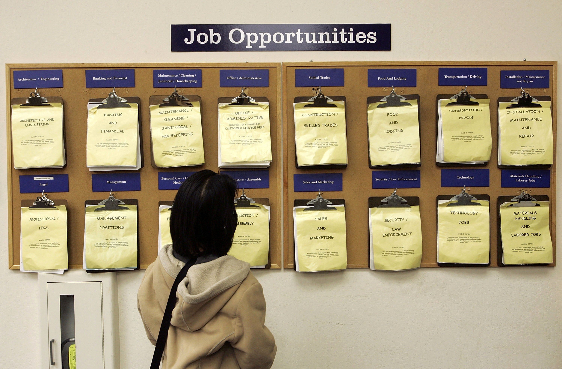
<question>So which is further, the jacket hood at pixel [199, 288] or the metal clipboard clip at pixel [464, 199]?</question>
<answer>Farther: the metal clipboard clip</answer>
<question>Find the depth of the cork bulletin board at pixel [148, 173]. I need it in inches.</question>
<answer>The cork bulletin board at pixel [148, 173] sits about 69.8in away.</answer>
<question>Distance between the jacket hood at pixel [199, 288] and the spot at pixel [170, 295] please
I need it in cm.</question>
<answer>It's about 10.7cm.</answer>
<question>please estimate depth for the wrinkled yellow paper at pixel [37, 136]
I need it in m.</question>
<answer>Roughly 1.742m from the viewpoint.</answer>
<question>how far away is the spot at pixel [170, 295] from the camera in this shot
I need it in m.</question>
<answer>1.192m or so.</answer>
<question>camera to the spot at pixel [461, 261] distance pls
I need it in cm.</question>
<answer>Roughly 179.3cm from the viewpoint.</answer>
